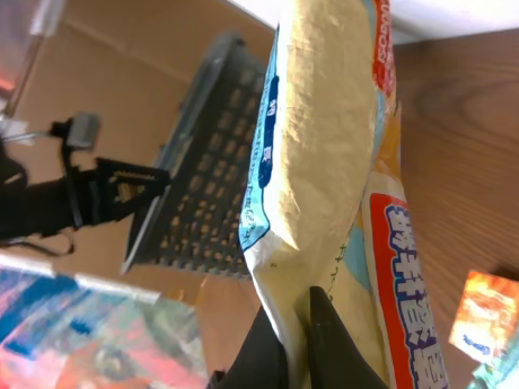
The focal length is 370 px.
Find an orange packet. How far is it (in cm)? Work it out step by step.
Pixel: (494, 294)
Edge pixels: (474, 359), (499, 278)
Size in the image = √((499 - 474)² + (359 - 278)²) = 85 px
True size ≈ 7.4 cm
Depth = focal length · true size / size in the image = 370 · 7.4 / 85 = 32.2 cm
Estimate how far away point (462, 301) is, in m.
0.343
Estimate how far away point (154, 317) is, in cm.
108.8
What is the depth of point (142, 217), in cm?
63.8
